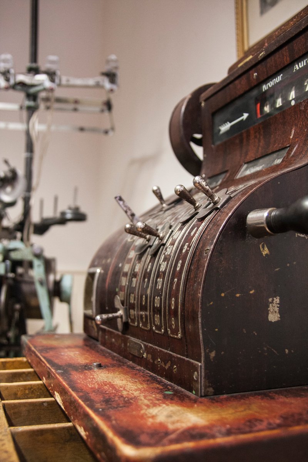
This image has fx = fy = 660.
From where this photo was taken, how far away is the wooden slat at (34,412)?
About 82.7 cm
